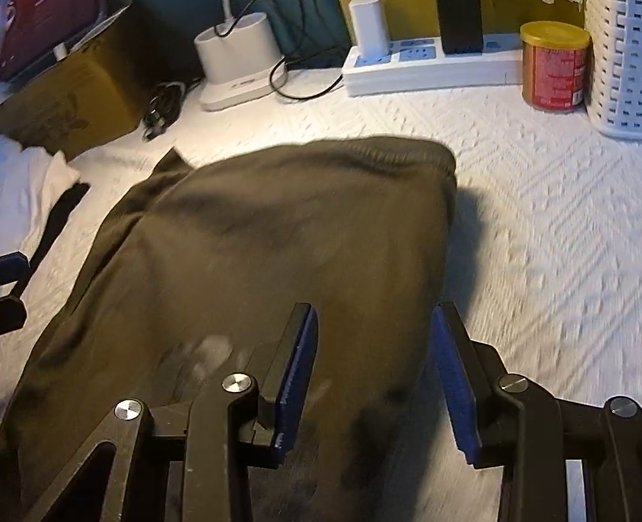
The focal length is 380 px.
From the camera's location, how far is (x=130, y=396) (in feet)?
0.564

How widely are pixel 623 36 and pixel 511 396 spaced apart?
0.229 metres

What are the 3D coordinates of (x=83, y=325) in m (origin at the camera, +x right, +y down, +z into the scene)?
(-0.159, 0.047, 0.211)

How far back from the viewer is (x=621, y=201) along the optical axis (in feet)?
0.554

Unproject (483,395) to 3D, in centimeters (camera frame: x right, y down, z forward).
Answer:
(3.5, 3.1, 7.4)

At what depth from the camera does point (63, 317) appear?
0.737 feet

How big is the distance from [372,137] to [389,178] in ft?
0.120

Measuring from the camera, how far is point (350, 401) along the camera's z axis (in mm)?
140

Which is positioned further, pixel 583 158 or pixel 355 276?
pixel 583 158

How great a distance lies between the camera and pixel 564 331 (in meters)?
0.143

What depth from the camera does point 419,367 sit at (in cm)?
14.4

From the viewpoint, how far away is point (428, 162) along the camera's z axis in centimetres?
19.3

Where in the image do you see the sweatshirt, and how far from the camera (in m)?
(268, 242), 0.204 m

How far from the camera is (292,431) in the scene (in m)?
0.080

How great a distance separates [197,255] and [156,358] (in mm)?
67

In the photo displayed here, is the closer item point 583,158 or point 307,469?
point 307,469

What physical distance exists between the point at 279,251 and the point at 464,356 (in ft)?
0.421

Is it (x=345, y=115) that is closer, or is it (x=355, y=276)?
(x=355, y=276)
